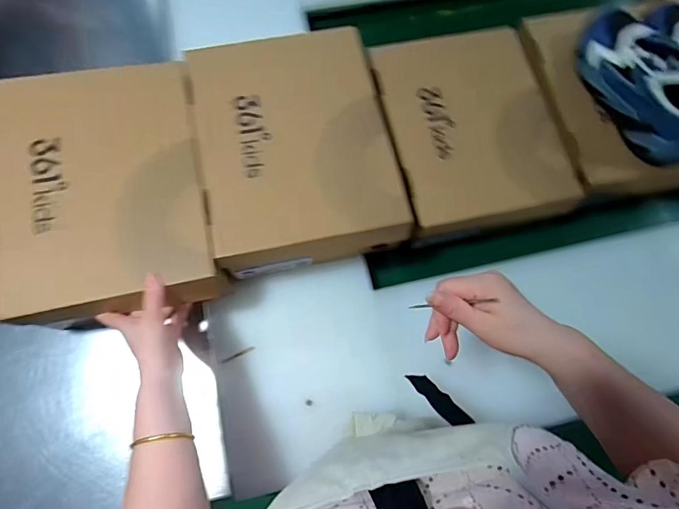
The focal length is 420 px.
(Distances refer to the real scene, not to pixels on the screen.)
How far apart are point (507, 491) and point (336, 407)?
1.177 ft

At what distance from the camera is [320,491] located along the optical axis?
29.3 centimetres

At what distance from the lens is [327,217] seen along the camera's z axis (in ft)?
1.794

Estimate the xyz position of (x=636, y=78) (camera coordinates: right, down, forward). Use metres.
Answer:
(0.423, -0.251, 0.600)

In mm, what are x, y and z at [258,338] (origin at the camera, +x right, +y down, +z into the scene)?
(-116, 120, 598)

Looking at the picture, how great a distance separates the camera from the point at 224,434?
0.573m

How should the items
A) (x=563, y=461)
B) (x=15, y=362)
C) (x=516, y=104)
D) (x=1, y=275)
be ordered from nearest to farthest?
(x=563, y=461), (x=1, y=275), (x=15, y=362), (x=516, y=104)

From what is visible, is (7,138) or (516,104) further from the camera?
(516,104)

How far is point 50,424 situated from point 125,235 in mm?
275

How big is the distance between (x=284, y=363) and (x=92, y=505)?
292mm

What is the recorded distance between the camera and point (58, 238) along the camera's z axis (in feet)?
1.658

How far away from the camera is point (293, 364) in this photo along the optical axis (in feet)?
1.961

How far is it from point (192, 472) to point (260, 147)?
38.3 centimetres

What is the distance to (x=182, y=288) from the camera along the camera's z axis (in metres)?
0.498

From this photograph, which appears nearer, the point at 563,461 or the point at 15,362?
the point at 563,461

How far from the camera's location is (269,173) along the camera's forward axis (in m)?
0.544

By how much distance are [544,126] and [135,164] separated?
0.583 meters

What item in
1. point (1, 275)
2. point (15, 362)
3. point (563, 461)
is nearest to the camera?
point (563, 461)

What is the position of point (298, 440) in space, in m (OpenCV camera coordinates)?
(-0.055, 0.251, 0.565)

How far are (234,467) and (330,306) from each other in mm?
252

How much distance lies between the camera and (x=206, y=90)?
0.568 metres

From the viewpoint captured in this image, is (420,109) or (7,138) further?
(420,109)

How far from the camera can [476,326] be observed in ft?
1.229
